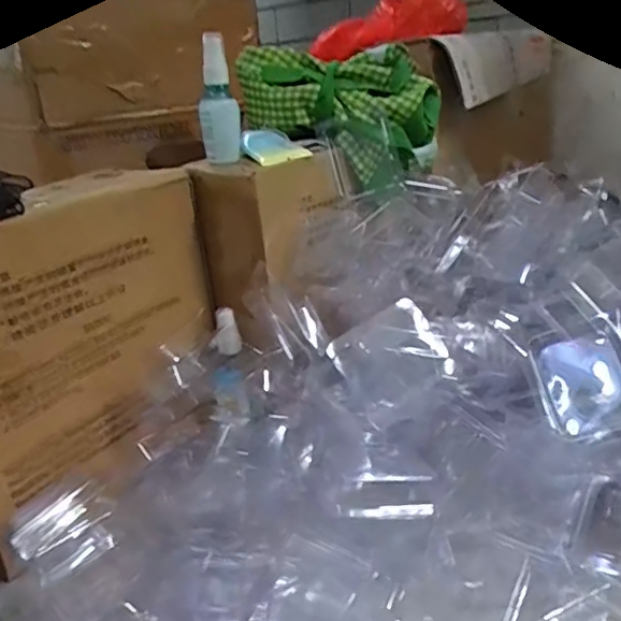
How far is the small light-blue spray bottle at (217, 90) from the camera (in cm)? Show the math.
Edges: (219, 32), (219, 164)
Real span ≈ 13.0 cm
Apparent span = 164 - 32 = 132 px
Focal length ≈ 610 px
Depth = focal length · real span / apparent span = 610 · 13.0 / 132 = 60.1 cm
